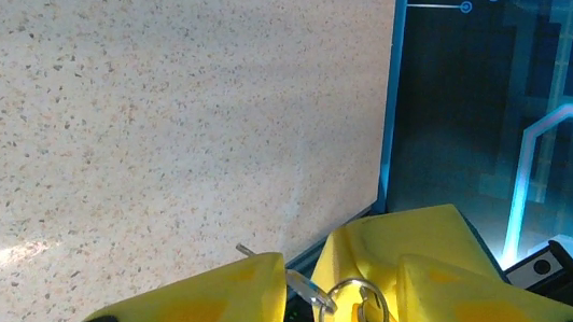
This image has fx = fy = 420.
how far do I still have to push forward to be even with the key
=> 1.2 cm
